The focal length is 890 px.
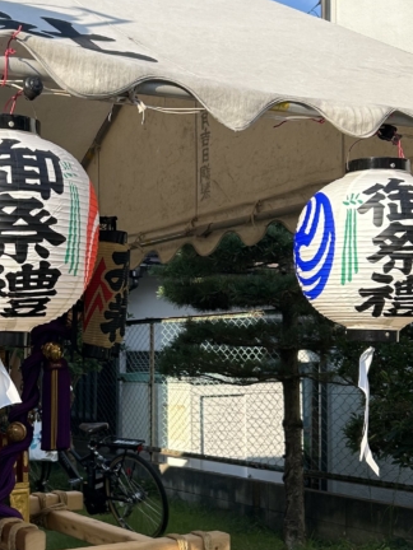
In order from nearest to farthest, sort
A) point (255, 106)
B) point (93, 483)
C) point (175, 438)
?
point (255, 106) < point (93, 483) < point (175, 438)

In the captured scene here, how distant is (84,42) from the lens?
3242 mm

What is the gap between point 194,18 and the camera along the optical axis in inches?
175

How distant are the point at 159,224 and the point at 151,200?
0.17 metres

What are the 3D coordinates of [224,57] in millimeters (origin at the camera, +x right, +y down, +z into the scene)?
(70, -884, 3696)

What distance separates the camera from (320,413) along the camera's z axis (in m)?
8.50

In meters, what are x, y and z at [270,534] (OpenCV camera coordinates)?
(0.61, 2.49, 8.46)

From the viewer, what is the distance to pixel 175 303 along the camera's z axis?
821 cm

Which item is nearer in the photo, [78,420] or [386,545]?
[386,545]

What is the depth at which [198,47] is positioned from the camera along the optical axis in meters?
3.76

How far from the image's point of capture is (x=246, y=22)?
471cm

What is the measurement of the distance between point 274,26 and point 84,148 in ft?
6.43

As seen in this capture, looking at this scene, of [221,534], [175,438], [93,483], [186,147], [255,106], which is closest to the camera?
[255,106]

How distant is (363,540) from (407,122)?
5.04 meters

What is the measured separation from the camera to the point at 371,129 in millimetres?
3410

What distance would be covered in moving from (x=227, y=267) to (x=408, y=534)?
269 cm

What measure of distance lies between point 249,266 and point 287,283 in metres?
0.52

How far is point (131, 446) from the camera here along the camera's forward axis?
915 centimetres

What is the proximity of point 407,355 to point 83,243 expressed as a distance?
3377 millimetres

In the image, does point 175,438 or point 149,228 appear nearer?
point 149,228

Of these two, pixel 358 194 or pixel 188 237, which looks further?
pixel 188 237

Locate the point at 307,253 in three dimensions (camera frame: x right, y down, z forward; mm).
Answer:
(401, -82, 3620)

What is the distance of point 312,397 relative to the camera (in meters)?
8.54
